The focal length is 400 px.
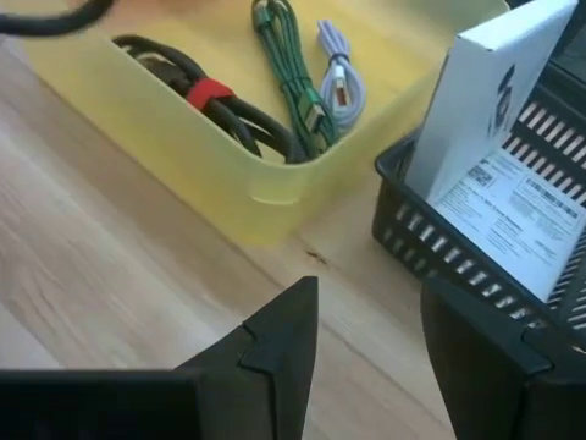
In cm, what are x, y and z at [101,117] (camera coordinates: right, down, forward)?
(-9.1, -4.9, 20.0)

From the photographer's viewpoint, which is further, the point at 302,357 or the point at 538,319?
the point at 538,319

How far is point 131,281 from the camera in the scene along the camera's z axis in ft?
0.557

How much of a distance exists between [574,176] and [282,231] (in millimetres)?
195

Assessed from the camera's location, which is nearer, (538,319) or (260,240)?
(538,319)

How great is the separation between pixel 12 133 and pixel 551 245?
0.911 feet

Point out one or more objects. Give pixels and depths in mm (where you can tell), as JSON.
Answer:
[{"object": "white cable", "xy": [342, 80]}, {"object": "black basket", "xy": [515, 238], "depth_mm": 201}, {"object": "green cable", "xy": [285, 67]}, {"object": "red tie", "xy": [204, 98]}, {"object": "yellow bin", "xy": [160, 103], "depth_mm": 146}, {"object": "white box", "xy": [490, 110]}]

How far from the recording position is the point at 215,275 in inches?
7.02

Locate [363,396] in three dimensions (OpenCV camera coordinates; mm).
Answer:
(29, 73, 160)

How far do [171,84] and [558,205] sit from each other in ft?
0.753

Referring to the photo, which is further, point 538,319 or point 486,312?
point 538,319

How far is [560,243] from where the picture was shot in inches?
8.05

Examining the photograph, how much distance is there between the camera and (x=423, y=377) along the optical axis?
0.169 meters

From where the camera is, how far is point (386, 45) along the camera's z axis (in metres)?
0.322

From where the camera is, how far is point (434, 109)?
0.511 ft

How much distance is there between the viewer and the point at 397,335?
177 millimetres

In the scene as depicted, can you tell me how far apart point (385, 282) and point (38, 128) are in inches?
7.25

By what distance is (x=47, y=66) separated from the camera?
20.6 centimetres
